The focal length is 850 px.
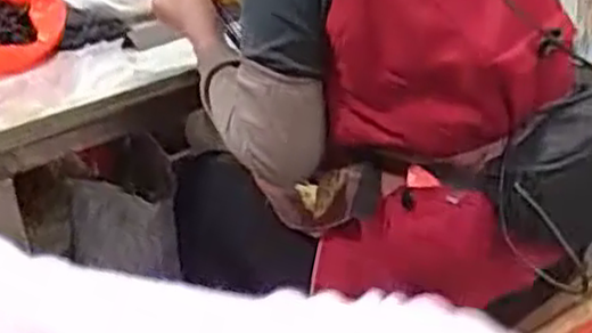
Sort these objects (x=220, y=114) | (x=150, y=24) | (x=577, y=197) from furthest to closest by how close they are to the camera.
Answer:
1. (x=150, y=24)
2. (x=220, y=114)
3. (x=577, y=197)

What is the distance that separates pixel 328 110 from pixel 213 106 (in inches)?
7.32

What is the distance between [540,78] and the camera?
2.945 ft

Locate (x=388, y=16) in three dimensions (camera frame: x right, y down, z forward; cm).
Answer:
(9.1, -14.7, 83.2)

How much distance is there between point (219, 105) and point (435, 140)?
0.921 feet

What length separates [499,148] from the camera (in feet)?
2.81

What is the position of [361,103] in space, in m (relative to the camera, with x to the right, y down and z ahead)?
(0.068, -0.065, 0.877)

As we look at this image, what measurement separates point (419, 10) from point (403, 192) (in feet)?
0.63

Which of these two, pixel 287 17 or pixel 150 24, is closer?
pixel 287 17

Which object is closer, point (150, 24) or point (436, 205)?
point (436, 205)

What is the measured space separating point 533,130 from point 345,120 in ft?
0.65

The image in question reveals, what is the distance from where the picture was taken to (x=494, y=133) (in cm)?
85.6

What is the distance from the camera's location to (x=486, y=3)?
79.2 centimetres

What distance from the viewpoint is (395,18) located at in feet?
2.73

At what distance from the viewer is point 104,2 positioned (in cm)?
136.5

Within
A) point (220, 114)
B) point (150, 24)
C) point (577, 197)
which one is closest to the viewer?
point (577, 197)

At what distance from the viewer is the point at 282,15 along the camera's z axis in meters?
0.84

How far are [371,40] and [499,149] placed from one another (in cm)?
17.1

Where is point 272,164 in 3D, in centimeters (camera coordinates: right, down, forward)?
(-2.5, -0.2, 91.6)

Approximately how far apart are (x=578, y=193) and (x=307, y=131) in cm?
28.5

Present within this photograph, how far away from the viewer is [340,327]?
319 mm

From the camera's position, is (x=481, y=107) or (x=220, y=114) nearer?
(x=481, y=107)

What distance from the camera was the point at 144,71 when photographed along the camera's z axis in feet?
4.22
